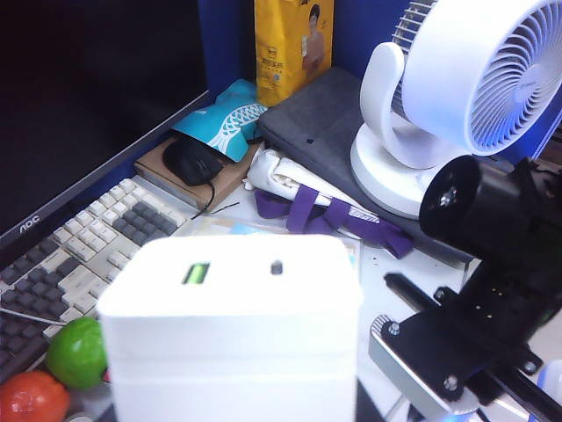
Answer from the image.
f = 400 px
Estimate the distance between the camera and the white fan seen at (474,78). Give it in m. Digits only. Answer: 0.424
The spot at (171,128) closer than 1.8 m to the lens? Write 1 for yes and 0 for no. Answer: 1
the depth at the spot at (277,127) (m)? Digits only. Answer: 0.682
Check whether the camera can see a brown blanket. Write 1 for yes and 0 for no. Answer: 0
